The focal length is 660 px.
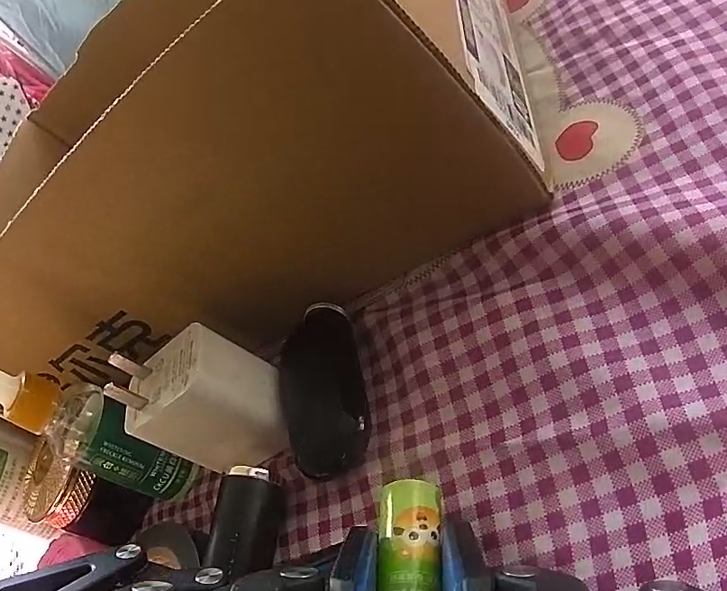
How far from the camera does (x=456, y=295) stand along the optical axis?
0.204m

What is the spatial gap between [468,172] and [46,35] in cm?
181.7

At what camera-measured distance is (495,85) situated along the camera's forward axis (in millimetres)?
191

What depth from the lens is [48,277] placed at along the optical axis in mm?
223

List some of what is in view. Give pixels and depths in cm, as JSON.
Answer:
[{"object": "green glue stick", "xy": [410, 578], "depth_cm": 12.1}]

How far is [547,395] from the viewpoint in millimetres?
161

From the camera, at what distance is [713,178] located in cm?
16.1

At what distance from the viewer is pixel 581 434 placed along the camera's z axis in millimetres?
147

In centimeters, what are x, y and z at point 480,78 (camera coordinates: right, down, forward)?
(3.1, -6.1, 17.9)

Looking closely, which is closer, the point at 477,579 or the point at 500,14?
the point at 477,579

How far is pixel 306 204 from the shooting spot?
0.647 feet

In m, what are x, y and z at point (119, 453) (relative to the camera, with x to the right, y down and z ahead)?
(-0.089, 0.055, 0.228)

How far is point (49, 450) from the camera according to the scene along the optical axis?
25.7 cm

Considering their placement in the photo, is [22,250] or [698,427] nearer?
[698,427]

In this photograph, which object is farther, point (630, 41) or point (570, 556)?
point (630, 41)

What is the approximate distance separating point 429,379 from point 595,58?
0.127 m

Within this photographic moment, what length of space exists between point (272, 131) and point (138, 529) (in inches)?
7.11

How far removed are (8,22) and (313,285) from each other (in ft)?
5.951
